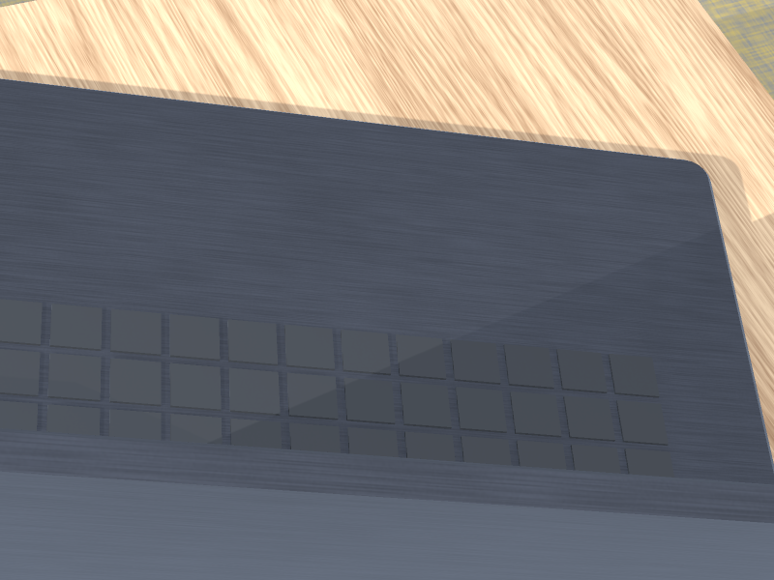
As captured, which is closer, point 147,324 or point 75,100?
point 147,324

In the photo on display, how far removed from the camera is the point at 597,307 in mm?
655

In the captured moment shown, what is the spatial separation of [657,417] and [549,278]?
0.208 feet

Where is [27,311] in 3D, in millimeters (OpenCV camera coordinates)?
(-114, 7, 592)

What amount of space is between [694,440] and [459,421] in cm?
8.3

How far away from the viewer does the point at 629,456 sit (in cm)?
62.0

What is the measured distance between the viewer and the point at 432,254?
25.60 inches

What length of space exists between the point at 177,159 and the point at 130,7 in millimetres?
84

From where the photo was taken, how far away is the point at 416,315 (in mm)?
633

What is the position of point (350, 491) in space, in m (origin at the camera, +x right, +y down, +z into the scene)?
(-0.007, 0.037, 0.345)

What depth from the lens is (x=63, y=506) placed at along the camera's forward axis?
34.8 cm

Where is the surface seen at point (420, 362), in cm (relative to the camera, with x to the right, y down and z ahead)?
(1.1, 2.4, 62.0)

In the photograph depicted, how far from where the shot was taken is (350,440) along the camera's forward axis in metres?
0.595

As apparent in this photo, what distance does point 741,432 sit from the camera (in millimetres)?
639

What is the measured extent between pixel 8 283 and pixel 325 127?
13.6 centimetres

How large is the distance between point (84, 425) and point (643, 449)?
0.186 meters

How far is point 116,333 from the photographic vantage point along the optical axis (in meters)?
0.596

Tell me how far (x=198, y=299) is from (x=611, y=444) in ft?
0.476

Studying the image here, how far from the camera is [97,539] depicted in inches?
14.48

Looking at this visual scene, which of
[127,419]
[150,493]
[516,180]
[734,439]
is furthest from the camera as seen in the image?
[516,180]

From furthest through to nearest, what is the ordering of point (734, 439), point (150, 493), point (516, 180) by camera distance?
point (516, 180)
point (734, 439)
point (150, 493)

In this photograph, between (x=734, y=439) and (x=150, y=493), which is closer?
(x=150, y=493)

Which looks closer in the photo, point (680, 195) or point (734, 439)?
point (734, 439)
